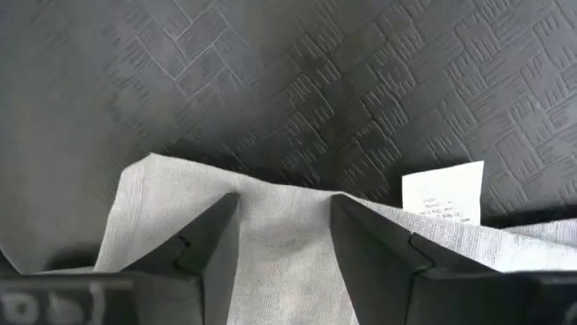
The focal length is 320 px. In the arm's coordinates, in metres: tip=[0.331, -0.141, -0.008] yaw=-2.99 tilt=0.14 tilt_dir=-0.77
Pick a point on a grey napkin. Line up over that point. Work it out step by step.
Grey napkin: at (274, 246)
Where the gripper would land: (293, 210)
Error right in the picture ≈ -0.007 m
Error up in the picture ≈ -0.012 m
Picture right, in the arm's axes = (cos(yaw), sin(yaw)) = (cos(-2.99), sin(-2.99)) = (-0.989, -0.151)
Picture up, in the arm's axes = (-sin(yaw), cos(yaw)) = (0.151, -0.989)
Move = error right * picture right + error up * picture up = -0.007 * (-0.989, -0.151) + (-0.012) * (0.151, -0.989) = (0.005, 0.013) m
New position = tip + move = (0.331, -0.141) + (0.005, 0.013) = (0.336, -0.128) m
Length of the move = sqrt(0.005^2 + 0.013^2) = 0.014 m
Lined up before the move (within 0.02 m)? 0.014 < 0.02, so yes
